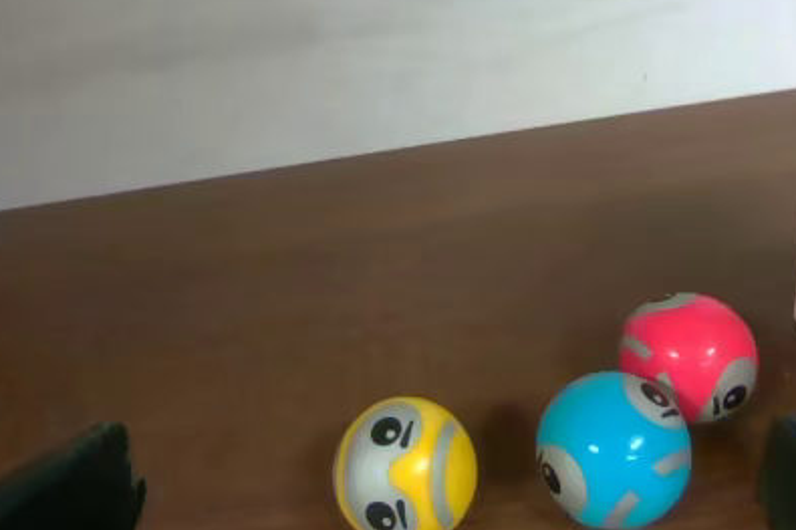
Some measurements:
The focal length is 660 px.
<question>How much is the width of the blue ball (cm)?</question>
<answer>approx. 5.6 cm</answer>
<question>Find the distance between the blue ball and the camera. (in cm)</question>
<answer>approx. 23.3 cm</answer>
